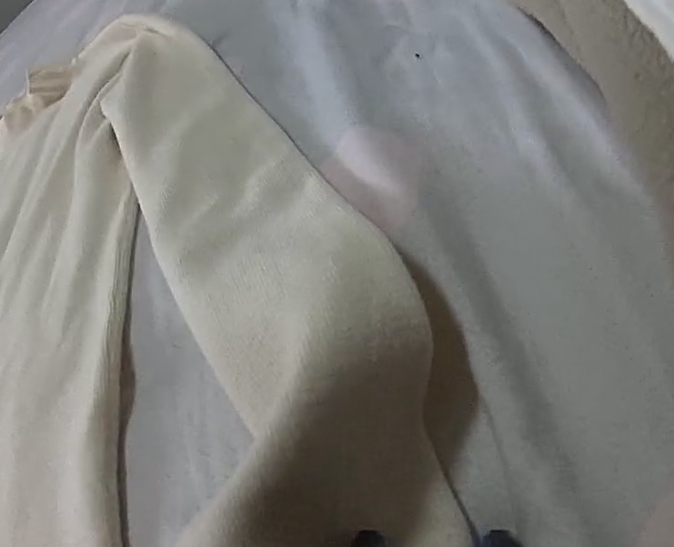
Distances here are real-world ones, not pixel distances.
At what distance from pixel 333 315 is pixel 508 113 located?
9.7 centimetres

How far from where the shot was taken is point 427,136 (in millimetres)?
231

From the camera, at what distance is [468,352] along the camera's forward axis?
169 millimetres

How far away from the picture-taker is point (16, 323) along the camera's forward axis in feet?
1.12

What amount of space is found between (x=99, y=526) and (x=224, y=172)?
14.9 centimetres

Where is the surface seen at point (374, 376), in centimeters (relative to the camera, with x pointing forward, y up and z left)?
(15.2, -2.3, -0.8)

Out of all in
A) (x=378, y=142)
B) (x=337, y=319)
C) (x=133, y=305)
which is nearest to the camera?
(x=337, y=319)

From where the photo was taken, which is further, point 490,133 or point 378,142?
point 378,142

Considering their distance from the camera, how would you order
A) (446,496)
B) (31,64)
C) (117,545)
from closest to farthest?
(446,496)
(117,545)
(31,64)

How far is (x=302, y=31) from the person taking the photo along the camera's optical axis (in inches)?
13.39

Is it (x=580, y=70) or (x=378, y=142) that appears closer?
(x=580, y=70)

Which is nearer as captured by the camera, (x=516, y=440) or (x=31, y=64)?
(x=516, y=440)

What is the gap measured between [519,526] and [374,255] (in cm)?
8.9

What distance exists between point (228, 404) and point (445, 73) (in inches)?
5.67

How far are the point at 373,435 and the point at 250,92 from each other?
0.750 ft

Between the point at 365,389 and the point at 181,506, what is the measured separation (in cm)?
8.6

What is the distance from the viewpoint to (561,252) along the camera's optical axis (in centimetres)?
17.3

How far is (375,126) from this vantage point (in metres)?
0.25

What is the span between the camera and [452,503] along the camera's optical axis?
139 millimetres

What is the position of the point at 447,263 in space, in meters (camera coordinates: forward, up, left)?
(0.191, 0.003, -0.031)

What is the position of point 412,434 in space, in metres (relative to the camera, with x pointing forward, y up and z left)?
(0.149, -0.036, -0.017)

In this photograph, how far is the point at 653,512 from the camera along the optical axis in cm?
12.1

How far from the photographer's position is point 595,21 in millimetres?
135
